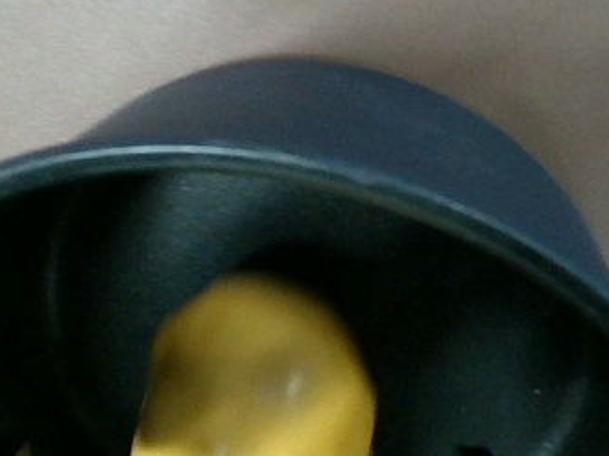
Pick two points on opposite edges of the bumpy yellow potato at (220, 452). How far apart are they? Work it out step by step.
Real span ≈ 5.4 cm
Endpoints: (131, 452), (371, 452)
Span in the image = 371 − 131 = 240 px
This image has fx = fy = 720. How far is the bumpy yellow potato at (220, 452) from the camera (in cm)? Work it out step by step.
Distance = focal length × real span ÷ span in the image = 720 × 5.4 ÷ 240 = 16.2 cm
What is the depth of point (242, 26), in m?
0.171
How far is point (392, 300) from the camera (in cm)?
18.7
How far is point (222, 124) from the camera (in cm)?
11.4
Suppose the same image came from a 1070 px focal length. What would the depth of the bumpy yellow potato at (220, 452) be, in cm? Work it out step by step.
Distance = focal length × real span ÷ span in the image = 1070 × 5.4 ÷ 240 = 24.1 cm
